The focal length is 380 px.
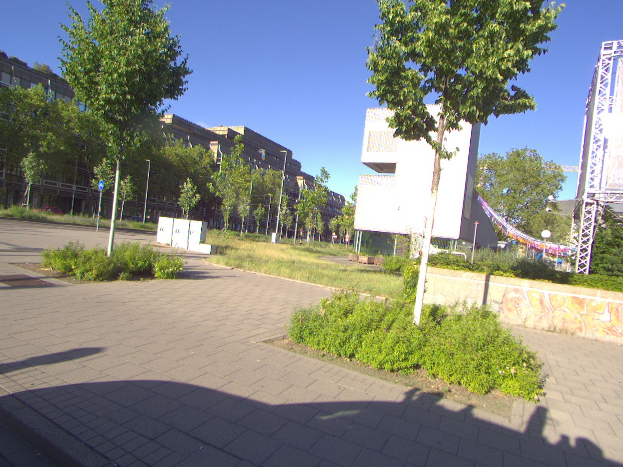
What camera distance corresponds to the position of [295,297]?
8.09 m

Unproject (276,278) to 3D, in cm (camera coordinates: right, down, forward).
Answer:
(-100, 125, 1094)

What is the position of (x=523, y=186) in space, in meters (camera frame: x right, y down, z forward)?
(35.17, -7.41, 63.37)

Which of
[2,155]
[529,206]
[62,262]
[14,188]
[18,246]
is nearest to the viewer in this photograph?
[62,262]

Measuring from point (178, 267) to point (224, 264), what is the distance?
148 inches

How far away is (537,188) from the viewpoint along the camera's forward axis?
61967mm

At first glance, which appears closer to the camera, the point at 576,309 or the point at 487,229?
the point at 576,309

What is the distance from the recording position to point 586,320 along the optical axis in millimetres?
7286

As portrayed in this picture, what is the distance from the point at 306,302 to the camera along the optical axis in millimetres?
7683

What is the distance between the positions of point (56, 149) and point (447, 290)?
2201 inches

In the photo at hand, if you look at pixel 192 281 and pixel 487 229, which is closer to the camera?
pixel 192 281

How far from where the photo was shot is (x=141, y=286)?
7.59m

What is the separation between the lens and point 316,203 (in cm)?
3719

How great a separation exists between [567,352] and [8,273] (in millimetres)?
10102

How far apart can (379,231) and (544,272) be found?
879 inches

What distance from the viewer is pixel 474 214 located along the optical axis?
36941 millimetres

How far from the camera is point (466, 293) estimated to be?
842 cm

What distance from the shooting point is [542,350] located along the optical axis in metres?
5.93

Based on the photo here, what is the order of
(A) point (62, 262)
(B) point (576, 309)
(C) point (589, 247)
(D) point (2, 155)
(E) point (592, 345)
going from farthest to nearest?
(D) point (2, 155) > (C) point (589, 247) > (A) point (62, 262) > (B) point (576, 309) > (E) point (592, 345)

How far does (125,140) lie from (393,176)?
28003 mm

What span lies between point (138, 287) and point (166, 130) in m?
3.90

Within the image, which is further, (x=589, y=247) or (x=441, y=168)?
(x=589, y=247)

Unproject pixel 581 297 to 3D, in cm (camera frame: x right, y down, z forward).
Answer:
(526, 121, 737)
